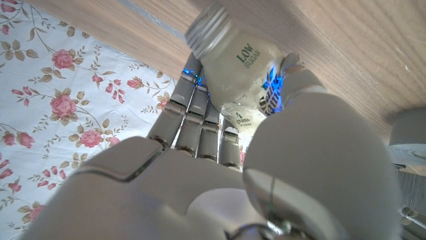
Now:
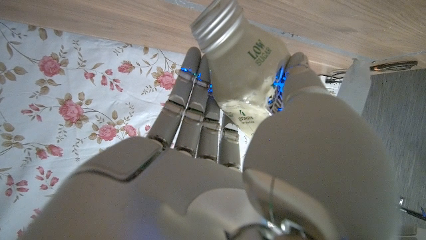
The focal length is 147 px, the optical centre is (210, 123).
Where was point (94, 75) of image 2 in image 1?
[102, 80]
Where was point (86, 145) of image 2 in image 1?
[62, 145]
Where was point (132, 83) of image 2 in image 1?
[136, 99]
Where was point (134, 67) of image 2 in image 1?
[143, 85]
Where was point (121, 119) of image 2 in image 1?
[110, 130]
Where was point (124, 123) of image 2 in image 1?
[111, 134]
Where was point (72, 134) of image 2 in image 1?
[53, 128]
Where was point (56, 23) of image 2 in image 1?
[87, 28]
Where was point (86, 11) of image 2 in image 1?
[118, 28]
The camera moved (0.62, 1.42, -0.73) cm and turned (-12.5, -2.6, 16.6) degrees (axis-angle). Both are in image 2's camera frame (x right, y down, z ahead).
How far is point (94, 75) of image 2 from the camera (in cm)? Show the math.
Same point in image 1: (102, 80)
Lens distortion: small
Without the rotation = (102, 80) rotated by (12.5, 2.6, -16.6) degrees = (93, 79)
Parallax in y = 79 − 75 = 4 px, too small to triangulate
Estimated depth ≈ 42.8 cm
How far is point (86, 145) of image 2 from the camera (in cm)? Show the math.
Same point in image 1: (62, 145)
Lens distortion: small
Without the rotation = (62, 145) rotated by (12.5, 2.6, -16.6) degrees = (87, 150)
Parallax in y = 150 − 145 = 5 px, too small to triangulate
Estimated depth ≈ 45.3 cm
